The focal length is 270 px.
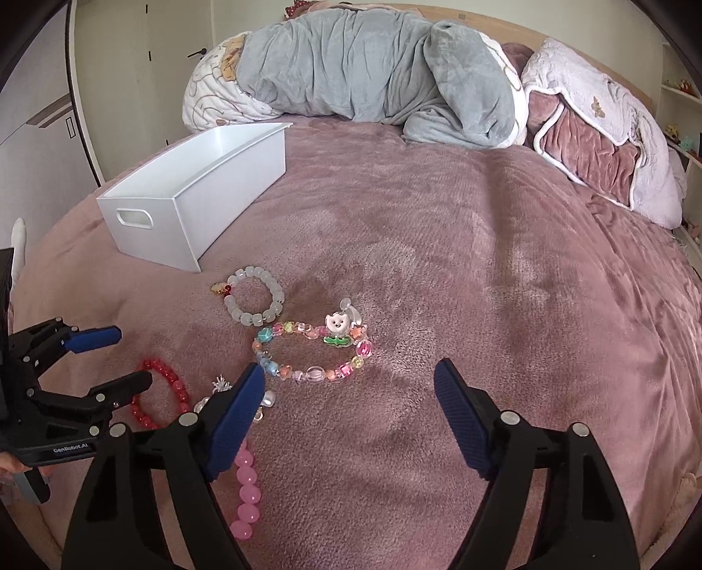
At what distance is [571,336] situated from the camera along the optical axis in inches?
6.32

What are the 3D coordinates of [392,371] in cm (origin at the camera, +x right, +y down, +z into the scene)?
(2.7, 5.1, 16.7)

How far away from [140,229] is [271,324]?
21.8cm

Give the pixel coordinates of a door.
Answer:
[132, 66]

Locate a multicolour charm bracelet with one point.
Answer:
(312,351)

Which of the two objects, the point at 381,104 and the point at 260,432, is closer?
the point at 260,432

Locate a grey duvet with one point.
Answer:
(373,75)

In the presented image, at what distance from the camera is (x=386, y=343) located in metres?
0.183

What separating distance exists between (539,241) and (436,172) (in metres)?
0.204

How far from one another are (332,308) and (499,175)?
357mm

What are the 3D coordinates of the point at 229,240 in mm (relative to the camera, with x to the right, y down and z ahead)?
(-147, -61, 300)

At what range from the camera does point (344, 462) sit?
0.127 m

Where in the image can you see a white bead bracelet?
(255, 298)

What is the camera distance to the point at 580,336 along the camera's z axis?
15.9 cm

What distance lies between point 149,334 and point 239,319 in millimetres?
99

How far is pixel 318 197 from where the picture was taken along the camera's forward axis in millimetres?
346

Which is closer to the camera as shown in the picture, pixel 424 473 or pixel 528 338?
pixel 424 473

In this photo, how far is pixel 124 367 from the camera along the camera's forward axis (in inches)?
6.83

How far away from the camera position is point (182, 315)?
0.713 ft

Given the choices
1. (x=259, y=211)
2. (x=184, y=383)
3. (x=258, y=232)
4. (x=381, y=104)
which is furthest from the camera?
(x=381, y=104)

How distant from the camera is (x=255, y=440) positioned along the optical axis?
139 mm
